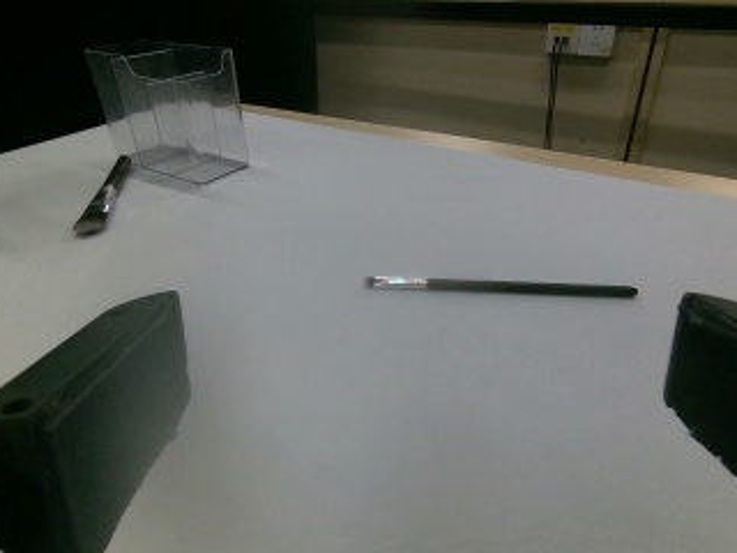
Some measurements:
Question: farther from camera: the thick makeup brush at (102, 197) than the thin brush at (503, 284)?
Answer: yes

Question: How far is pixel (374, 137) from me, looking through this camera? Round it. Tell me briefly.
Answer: 20 inches.

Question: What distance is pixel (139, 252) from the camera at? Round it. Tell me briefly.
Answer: Its depth is about 13 inches.

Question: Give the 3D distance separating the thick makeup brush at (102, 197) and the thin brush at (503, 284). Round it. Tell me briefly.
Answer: That's roughly 12 inches.

